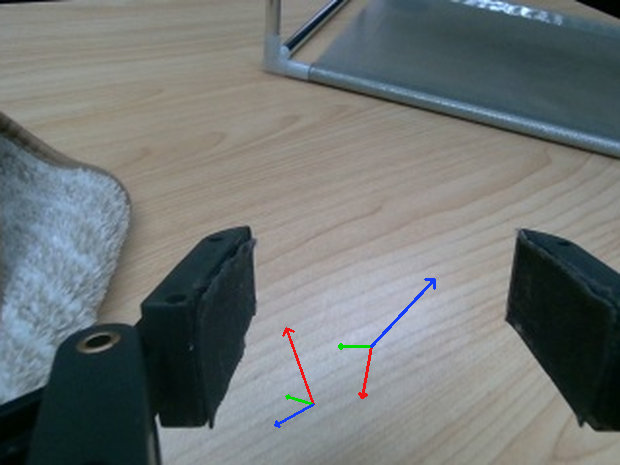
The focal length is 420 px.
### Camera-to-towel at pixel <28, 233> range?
It's 16.8 centimeters away.

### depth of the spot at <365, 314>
Its depth is about 17.1 centimeters.

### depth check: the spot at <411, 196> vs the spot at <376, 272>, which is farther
The spot at <411, 196> sits farther back.

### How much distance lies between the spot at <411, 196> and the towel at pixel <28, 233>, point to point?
Approximately 17.2 centimeters.

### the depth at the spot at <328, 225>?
Its depth is about 20.4 centimeters.

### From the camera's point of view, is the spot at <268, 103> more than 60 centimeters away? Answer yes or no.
no

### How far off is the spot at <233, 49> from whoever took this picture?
Around 33.2 centimeters.

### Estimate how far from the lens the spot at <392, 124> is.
The spot at <392, 124> sits about 27.1 centimeters away.

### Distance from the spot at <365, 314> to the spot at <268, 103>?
About 16.8 centimeters apart.

